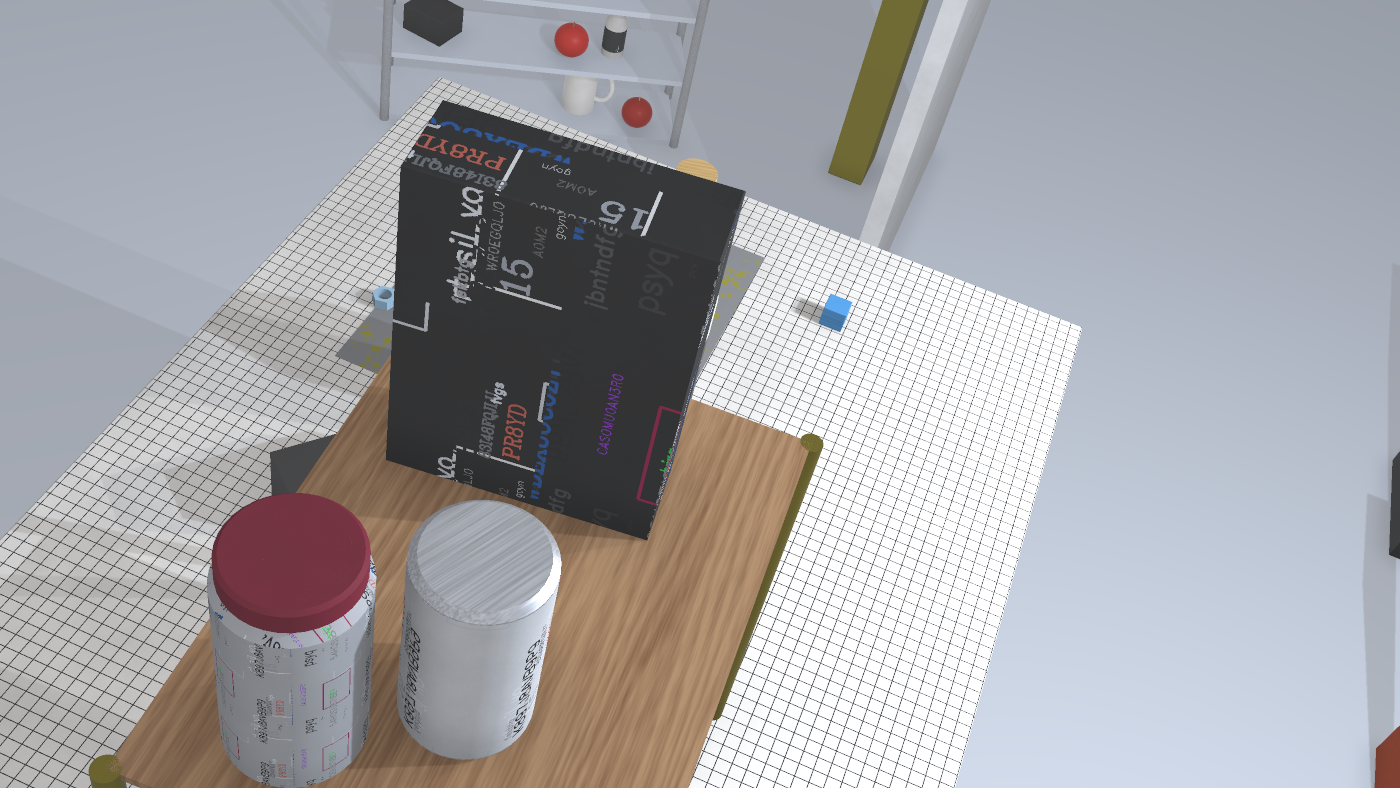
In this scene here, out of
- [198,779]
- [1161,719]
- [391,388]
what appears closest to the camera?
[198,779]

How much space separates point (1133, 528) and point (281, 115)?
5.859ft

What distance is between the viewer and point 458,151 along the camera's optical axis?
67.7 cm

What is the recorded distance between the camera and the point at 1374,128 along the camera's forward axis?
3.63 m

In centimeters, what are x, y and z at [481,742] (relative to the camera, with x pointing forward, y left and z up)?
(68.7, 10.1, -16.2)

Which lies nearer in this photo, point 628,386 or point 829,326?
point 628,386

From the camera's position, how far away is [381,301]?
4.309 feet

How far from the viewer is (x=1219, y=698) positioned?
235.8cm

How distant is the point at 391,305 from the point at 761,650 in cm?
46.0

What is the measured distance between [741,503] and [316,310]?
1.988 ft

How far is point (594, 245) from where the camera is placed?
0.67m

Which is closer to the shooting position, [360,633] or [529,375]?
[360,633]

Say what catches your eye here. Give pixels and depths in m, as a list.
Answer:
- jar [292, 637]: 0.587 m
- cube [835, 312]: 1.399 m

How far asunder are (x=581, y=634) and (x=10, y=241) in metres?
2.14

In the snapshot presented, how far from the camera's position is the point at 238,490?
1.16 metres

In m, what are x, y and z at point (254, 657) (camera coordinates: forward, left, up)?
(0.593, 0.179, -0.106)

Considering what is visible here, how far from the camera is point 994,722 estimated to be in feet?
7.37

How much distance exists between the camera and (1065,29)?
3.68m
